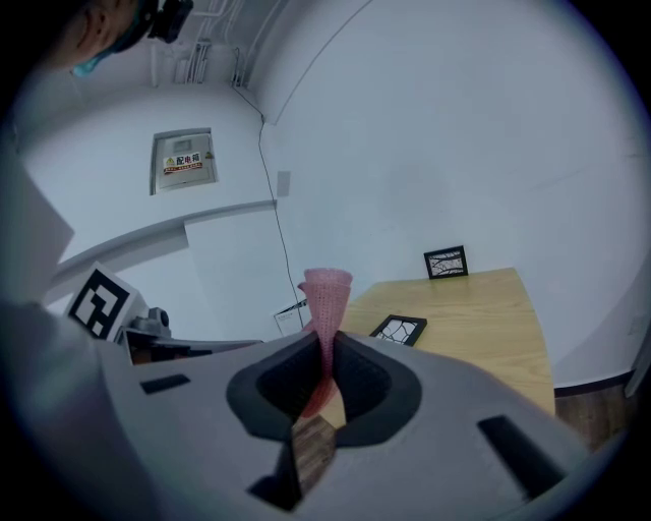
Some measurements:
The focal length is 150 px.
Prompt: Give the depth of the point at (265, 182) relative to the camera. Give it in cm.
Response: Maybe 105.4cm.

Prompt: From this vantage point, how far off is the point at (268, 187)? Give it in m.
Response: Looks like 1.061m.

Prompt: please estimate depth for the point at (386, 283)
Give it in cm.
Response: Around 70.0cm.

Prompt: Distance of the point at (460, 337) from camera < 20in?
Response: Yes.

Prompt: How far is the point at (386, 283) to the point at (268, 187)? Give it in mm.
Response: They're about 1039mm apart.

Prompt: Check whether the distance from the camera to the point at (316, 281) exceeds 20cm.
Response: No.

